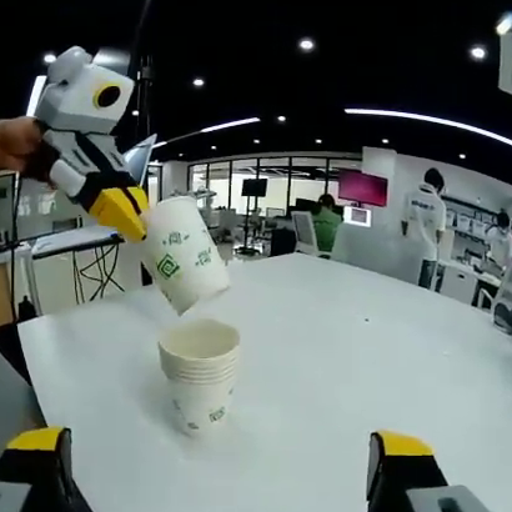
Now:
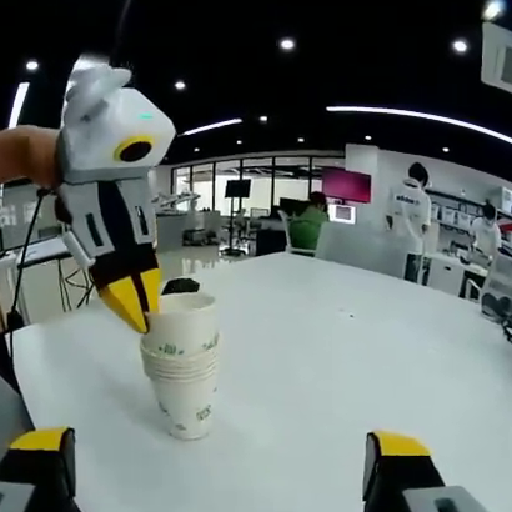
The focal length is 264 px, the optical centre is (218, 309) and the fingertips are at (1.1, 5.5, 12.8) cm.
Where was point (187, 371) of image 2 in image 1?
[204, 372]
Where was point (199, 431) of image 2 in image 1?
[211, 431]
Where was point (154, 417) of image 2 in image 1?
[167, 414]
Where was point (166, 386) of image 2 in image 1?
[181, 385]
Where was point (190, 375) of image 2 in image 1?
[206, 376]
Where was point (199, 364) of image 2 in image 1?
[215, 366]
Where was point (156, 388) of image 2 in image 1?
[171, 386]
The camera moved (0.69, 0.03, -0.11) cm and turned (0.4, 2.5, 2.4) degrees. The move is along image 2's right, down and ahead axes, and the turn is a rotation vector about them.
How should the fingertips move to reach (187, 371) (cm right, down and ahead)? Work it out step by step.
Match in image 1: (204, 372)
Lens distortion: small
Without the rotation = (204, 372) rotated by (-0.4, -2.5, -2.4) degrees = (195, 375)
Parallax in x = 195 − 187 = 8 px, too small to triangulate
Depth ≈ 21.0 cm
Right of the camera ≈ -2.5 cm
Down from the camera ≈ 5.1 cm
From the fingertips = (right, down, depth) − fingertips = (-2.5, 5.1, 21.0) − (1.1, 5.5, 12.8) = (-3.6, -0.4, 8.2) cm
Between the fingers? no
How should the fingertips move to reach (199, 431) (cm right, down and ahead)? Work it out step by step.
Match in image 1: (211, 431)
Lens distortion: small
Without the rotation = (211, 431) rotated by (-0.4, -2.5, -2.4) degrees = (205, 434)
Parallax in x = 205 − 199 = 6 px, too small to triangulate
Depth ≈ 25.1 cm
Right of the camera ≈ -2.0 cm
Down from the camera ≈ 12.6 cm
From the fingertips = (right, down, depth) − fingertips = (-2.0, 12.6, 25.1) − (1.1, 5.5, 12.8) = (-3.1, 7.1, 12.3) cm
Between the fingers? no
